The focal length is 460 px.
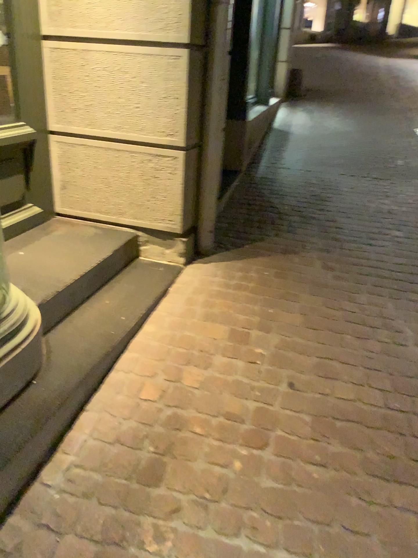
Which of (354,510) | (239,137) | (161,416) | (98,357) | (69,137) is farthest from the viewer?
(239,137)

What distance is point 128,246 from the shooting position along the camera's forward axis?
266 centimetres

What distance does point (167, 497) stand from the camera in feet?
4.60

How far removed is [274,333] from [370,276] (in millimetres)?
866

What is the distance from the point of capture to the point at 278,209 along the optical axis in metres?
3.57

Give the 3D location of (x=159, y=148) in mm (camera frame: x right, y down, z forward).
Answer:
(-263, -667, 2471)

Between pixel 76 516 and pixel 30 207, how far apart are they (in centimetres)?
179

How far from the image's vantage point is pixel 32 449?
57.0 inches

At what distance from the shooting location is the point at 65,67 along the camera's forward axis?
2.45 meters

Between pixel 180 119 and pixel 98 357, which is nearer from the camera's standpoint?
pixel 98 357

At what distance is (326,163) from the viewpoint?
188 inches

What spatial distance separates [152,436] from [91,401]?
0.94 ft

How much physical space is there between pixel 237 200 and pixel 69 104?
156cm

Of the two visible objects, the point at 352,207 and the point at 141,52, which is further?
the point at 352,207

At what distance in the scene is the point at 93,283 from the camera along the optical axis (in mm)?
2305

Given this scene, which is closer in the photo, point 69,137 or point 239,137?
point 69,137

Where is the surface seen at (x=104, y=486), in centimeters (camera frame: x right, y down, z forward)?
(-32, 66, 143)

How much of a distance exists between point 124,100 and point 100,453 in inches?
69.0

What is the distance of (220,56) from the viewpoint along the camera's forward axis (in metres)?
2.66

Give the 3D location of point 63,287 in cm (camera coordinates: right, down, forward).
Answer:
(-65, 7, 208)

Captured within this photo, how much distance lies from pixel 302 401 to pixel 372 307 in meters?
0.85

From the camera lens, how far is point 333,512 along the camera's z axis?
1.39 metres

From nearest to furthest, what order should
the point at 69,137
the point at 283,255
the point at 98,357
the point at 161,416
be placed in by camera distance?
1. the point at 161,416
2. the point at 98,357
3. the point at 69,137
4. the point at 283,255
